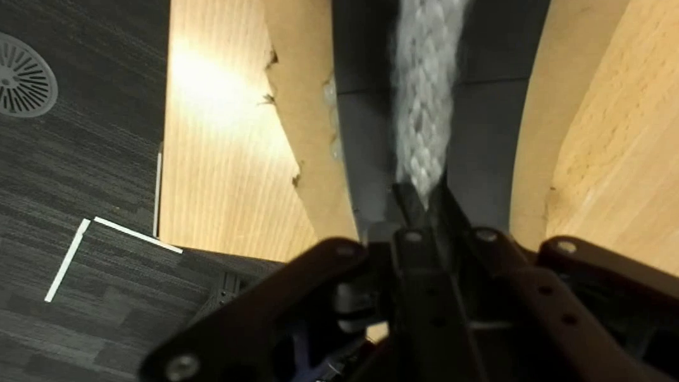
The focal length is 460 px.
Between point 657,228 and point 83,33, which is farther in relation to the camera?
point 83,33

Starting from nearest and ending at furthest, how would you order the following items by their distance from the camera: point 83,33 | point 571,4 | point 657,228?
1. point 571,4
2. point 657,228
3. point 83,33

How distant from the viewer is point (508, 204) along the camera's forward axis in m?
0.185

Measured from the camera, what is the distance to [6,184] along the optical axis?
4.171 feet

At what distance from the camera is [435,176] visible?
0.155 meters

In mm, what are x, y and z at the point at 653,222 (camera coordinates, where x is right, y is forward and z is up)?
(207, 302, -21)

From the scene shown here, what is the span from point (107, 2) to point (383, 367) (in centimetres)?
114.2

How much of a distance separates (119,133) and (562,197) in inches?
45.59

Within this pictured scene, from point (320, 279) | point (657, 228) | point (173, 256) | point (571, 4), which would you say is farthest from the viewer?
point (173, 256)

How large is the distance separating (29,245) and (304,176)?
5.037 feet

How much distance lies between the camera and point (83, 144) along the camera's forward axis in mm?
1212

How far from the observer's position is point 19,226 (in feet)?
4.468

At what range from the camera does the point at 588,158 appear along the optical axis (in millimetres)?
269

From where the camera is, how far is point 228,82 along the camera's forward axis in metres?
0.212

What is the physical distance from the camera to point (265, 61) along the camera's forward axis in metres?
0.208

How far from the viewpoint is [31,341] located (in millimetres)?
1683

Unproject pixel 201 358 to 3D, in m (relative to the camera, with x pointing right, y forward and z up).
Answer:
(-0.025, 0.084, -0.030)

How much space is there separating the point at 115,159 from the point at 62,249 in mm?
406

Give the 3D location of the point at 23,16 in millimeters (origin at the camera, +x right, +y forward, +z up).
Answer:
(-678, 1019, 376)

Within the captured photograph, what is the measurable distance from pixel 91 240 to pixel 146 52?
0.654 m

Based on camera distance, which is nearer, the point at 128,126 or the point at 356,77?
the point at 356,77

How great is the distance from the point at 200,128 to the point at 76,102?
43.01 inches

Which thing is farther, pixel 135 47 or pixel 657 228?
pixel 135 47
